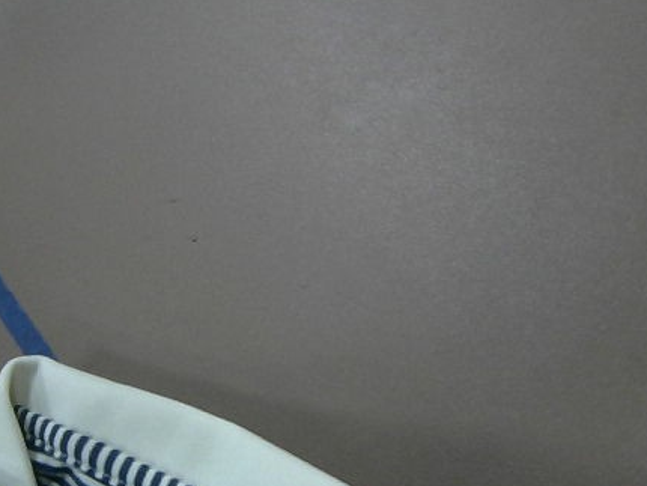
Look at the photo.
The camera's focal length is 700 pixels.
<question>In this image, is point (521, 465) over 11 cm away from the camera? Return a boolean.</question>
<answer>true</answer>
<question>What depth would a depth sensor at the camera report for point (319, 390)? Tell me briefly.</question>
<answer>Roughly 22.2 cm.</answer>
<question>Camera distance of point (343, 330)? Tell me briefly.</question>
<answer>That's 22.7 cm.</answer>
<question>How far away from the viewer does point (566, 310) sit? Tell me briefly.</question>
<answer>About 20.6 cm from the camera.</answer>
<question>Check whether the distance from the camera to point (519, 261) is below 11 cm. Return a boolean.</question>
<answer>false</answer>
